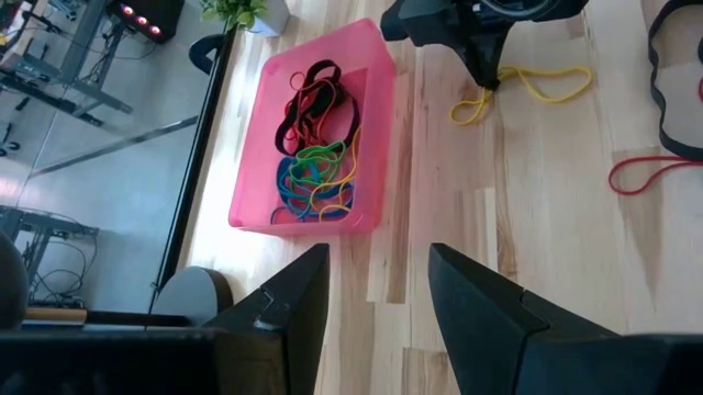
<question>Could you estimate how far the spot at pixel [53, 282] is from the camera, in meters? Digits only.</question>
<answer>2.765</answer>
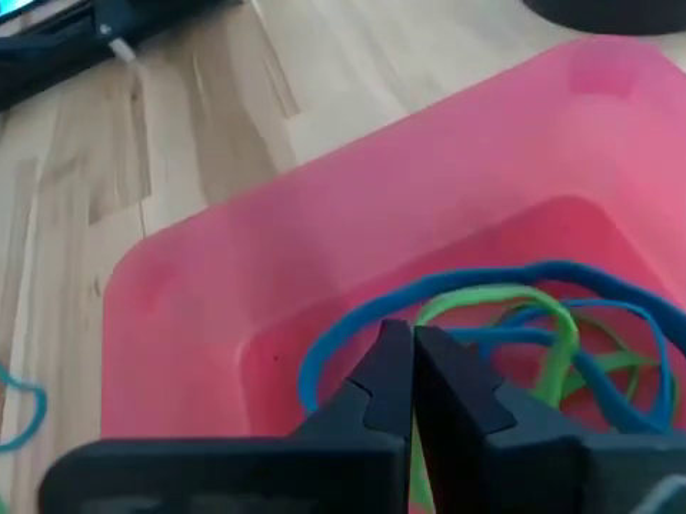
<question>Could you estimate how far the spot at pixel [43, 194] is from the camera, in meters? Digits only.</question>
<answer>0.315</answer>
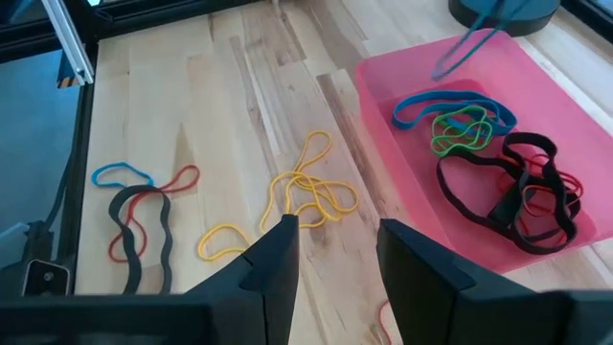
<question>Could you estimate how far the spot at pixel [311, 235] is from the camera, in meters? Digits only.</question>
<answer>0.316</answer>
